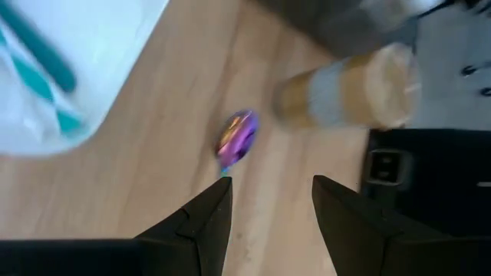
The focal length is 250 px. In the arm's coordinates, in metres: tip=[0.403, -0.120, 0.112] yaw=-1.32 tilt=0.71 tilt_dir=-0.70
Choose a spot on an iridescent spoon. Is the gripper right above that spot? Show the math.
Iridescent spoon: at (238, 136)
Spot straight below the gripper: (180, 168)
Error right in the image: about 0.044 m
Error up in the image: about 0.027 m
Image right, in the arm's axes = (cos(yaw), sin(yaw)) = (cos(-1.32), sin(-1.32)) = (0.248, -0.969)
Image up, in the arm's axes = (-sin(yaw), cos(yaw)) = (0.969, 0.248)
Move = error right * image right + error up * image up = 0.044 * (0.248, -0.969) + 0.027 * (0.969, 0.248) = (0.037, -0.036) m
Goal = tip + move = (0.403, -0.120) + (0.037, -0.036) = (0.440, -0.156) m
Length of the move = sqrt(0.037^2 + (-0.036)^2) = 0.052 m
Lined up (within 0.02 m)? 0.052 >= 0.02, so no
